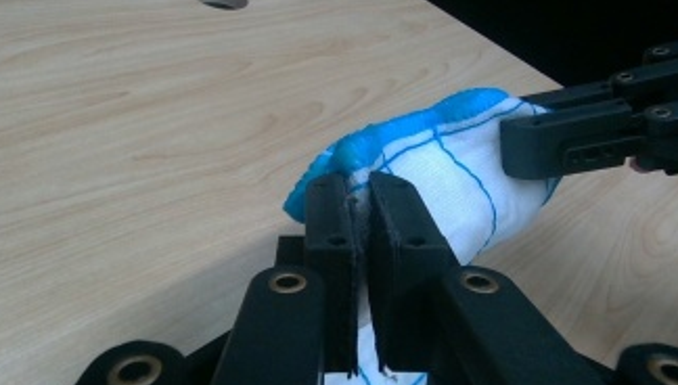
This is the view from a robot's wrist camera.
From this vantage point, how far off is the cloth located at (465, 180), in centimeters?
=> 15.2 cm
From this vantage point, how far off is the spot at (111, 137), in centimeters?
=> 24.8 cm
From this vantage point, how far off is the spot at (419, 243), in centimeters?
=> 7.8 cm
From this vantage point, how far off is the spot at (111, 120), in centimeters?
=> 25.7 cm
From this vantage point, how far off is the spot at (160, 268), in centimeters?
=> 20.1 cm
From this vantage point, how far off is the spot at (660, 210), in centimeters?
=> 35.7 cm
